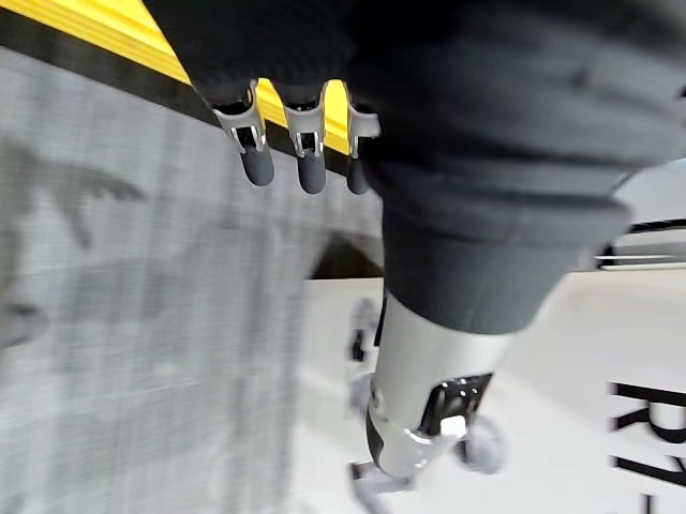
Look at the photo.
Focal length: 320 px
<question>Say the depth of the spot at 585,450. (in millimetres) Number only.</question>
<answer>318</answer>
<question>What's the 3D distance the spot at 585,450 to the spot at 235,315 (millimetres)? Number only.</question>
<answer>548</answer>
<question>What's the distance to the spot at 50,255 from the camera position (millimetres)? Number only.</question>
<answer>442</answer>
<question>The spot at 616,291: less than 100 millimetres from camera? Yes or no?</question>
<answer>no</answer>
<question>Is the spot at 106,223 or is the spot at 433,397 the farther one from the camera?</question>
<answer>spot at 106,223</answer>
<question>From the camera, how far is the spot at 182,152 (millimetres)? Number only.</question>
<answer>579</answer>
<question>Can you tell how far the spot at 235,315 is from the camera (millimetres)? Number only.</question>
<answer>608</answer>
